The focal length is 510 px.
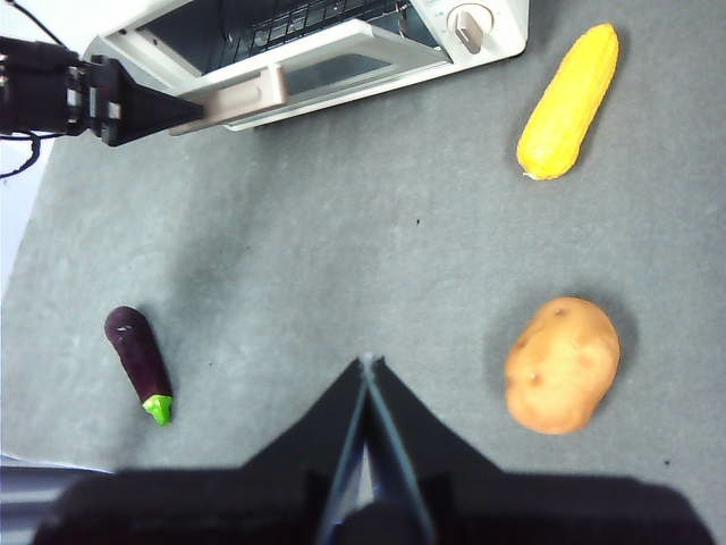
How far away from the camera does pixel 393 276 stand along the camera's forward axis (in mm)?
474

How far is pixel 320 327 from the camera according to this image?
1.639 ft

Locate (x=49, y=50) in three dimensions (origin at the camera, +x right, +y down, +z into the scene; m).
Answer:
(-0.241, -0.164, 0.382)

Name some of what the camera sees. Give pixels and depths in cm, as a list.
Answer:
- potato (563, 366): 32.3 cm

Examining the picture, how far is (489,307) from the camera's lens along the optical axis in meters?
0.416

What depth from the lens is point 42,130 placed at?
39.7 centimetres

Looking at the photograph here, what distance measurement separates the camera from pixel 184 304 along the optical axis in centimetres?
61.3

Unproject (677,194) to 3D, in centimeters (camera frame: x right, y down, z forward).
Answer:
(21.9, -5.5, 36.9)

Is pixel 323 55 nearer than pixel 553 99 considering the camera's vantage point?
No

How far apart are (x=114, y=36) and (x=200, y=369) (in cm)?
34.2

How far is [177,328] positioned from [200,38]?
1.062ft

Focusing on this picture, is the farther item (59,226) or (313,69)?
(59,226)

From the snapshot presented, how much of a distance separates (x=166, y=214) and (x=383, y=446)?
661 millimetres

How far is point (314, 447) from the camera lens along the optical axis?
85mm

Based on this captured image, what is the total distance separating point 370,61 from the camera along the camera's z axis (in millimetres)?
479

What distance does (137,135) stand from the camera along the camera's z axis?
0.440 m

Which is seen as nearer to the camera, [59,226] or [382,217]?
[382,217]
